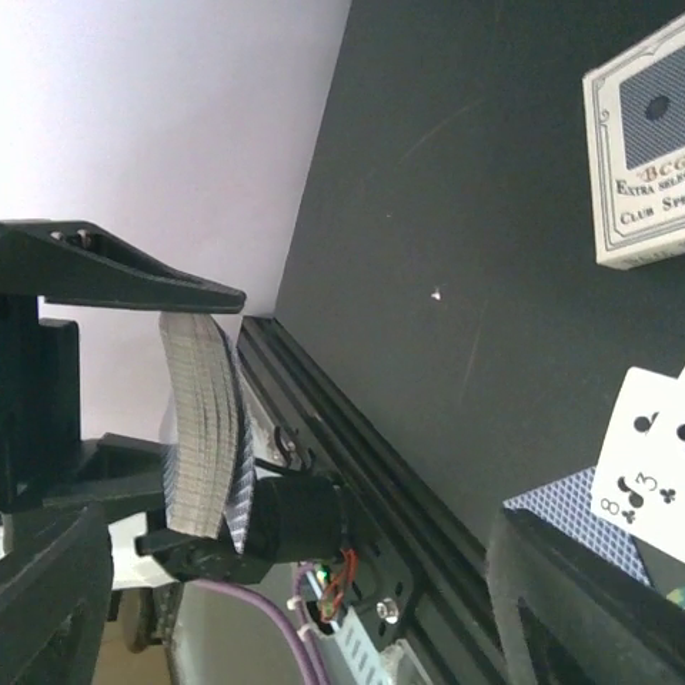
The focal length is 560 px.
camera-to-small white box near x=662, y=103 distance (meters)	0.218
lateral and vertical fingertip move to the small white box (meters; positive means left and down)	(-0.143, -0.062)
